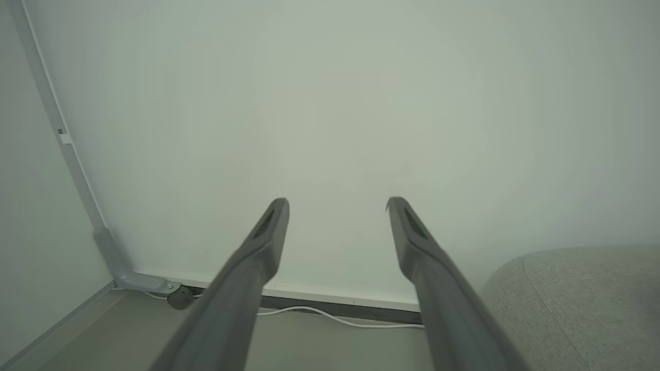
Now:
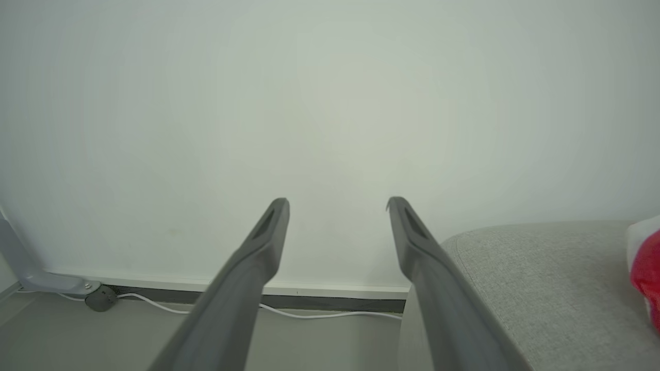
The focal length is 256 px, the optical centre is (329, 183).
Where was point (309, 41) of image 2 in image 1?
[374, 74]
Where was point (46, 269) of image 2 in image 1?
[135, 270]
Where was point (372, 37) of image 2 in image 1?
[433, 67]
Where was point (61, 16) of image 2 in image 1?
[162, 60]
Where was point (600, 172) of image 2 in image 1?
out of view
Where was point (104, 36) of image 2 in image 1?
[198, 76]
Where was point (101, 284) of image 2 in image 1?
[181, 285]
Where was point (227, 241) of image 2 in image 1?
[291, 251]
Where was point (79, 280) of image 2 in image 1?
[162, 280]
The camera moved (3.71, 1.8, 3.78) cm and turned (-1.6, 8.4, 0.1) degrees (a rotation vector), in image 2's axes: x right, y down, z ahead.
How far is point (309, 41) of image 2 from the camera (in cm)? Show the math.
Match in image 1: (374, 74)
Lens distortion: small
Without the rotation = (374, 74) rotated by (1.6, -8.4, -0.1) degrees = (336, 67)
Parallax in x = 336 - 309 = 27 px
Pixels from centre = 336 - 329 = 7 px
Depth = (focal length · move right - pixels from centre · move ahead) / parallax = (256 · 3.71 - 7 · 3.78) / 27 = (949.76 - 26.46) / 27 = 923.3 / 27 = 34.2 cm
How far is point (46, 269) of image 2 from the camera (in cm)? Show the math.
Match in image 1: (135, 270)
Lens distortion: too large to triangulate
Depth by eye ≈ 54.4 cm
